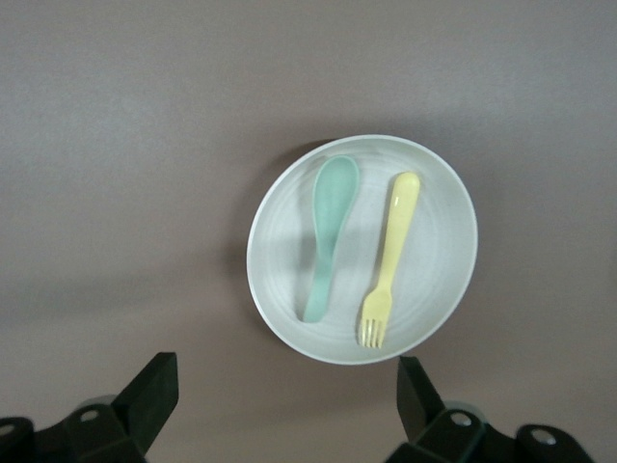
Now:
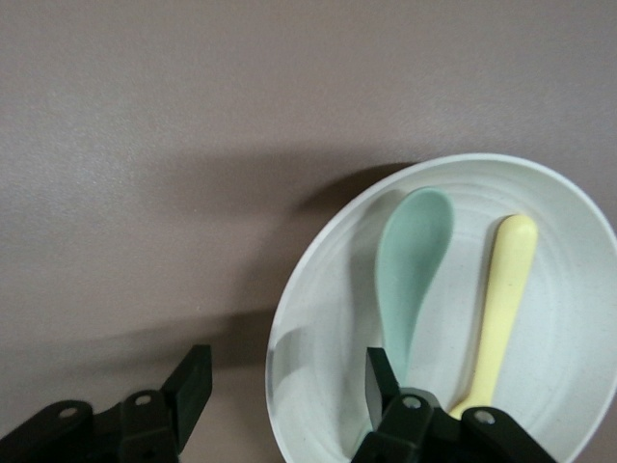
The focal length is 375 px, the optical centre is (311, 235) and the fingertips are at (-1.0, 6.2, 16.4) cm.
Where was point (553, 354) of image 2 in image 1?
[436, 263]
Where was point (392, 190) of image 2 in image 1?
[321, 156]
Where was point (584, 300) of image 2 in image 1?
[452, 227]
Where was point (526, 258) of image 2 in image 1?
[412, 200]
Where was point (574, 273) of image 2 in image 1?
[446, 210]
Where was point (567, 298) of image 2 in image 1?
[443, 226]
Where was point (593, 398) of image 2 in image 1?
[457, 290]
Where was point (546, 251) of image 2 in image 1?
[428, 195]
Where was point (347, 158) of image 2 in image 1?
[297, 136]
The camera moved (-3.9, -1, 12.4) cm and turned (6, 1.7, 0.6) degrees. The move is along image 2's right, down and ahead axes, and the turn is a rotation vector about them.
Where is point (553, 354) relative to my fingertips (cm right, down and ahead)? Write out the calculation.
Match in image 1: (436, 263)
Lens distortion: small
Without the rotation = (436, 263) rotated by (-6, -1.7, -0.6) degrees = (426, 301)
Parallax in x = 426 - 553 = -127 px
Pixels from centre = 426 - 311 = 115 px
Depth = (focal length * move right - pixels from centre * move ahead) / parallax = (375 * (-3.9) - 115 * 12.4) / (-127) = (-1462.5 - 1426) / (-127) = -2888.5 / (-127) = 22.7 cm
Right of the camera ≈ 14.8 cm
Down from the camera ≈ 7.3 cm
From the fingertips = (right, down, depth) - fingertips = (14.8, 7.3, 22.7) - (-1.0, 6.2, 16.4) = (15.8, 1.1, 6.3) cm
Between the fingers? no
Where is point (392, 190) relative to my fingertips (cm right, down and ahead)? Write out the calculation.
Match in image 1: (321, 156)
Lens distortion: small
Without the rotation = (321, 156) rotated by (-6, -1.7, -0.6) degrees = (309, 196)
Parallax in x = 309 - 392 = -83 px
Pixels from centre = 309 - 311 = -2 px
Depth = (focal length * move right - pixels from centre * move ahead) / parallax = (375 * (-3.9) - (-2) * 12.4) / (-83) = (-1462.5 - (-24.8)) / (-83) = -1437.7 / (-83) = 17.3 cm
Right of the camera = (x - centre x) * depth / focal length = (392 - 311) * 17.3 / 375 = 3.7 cm
Down from the camera = (y - centre y) * depth / focal length = (190 - 235) * 17.3 / 375 = -2.1 cm
From the fingertips = (right, down, depth) - fingertips = (3.7, -2.1, 17.3) - (-1.0, 6.2, 16.4) = (4.7, -8.3, 0.9) cm
Between the fingers? no
